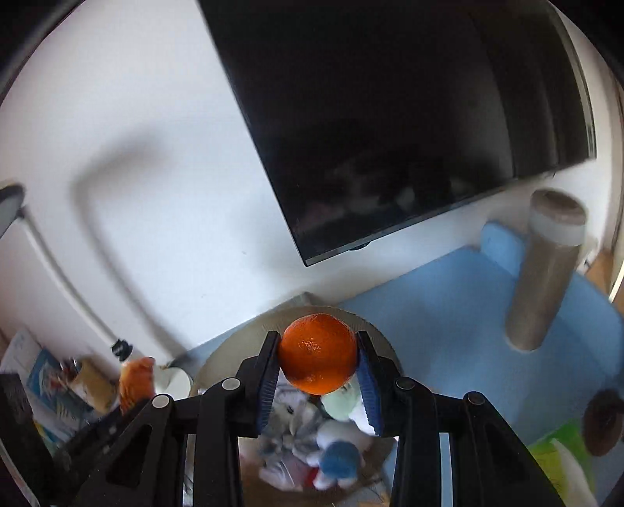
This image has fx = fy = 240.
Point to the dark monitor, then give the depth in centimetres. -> column 390, row 117, 19 cm
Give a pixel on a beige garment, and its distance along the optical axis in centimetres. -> no beige garment visible
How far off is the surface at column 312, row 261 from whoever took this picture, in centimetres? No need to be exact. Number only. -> 25
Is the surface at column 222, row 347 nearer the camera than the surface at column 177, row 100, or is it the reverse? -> surface at column 177, row 100
